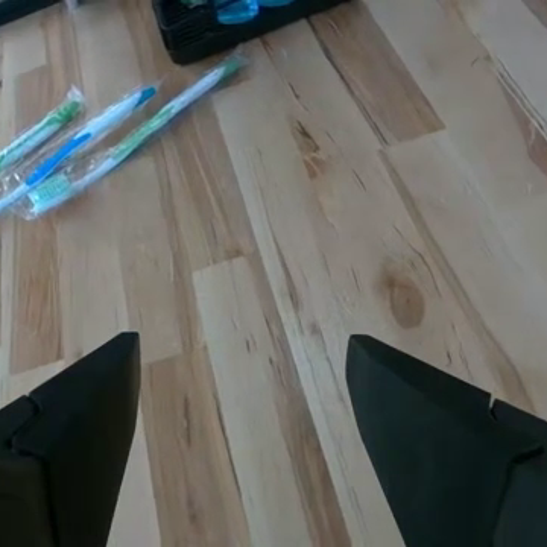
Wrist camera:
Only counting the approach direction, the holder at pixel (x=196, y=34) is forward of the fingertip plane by 0.320 m.
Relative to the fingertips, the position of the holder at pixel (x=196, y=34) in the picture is higher.
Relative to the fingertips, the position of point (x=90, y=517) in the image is lower.
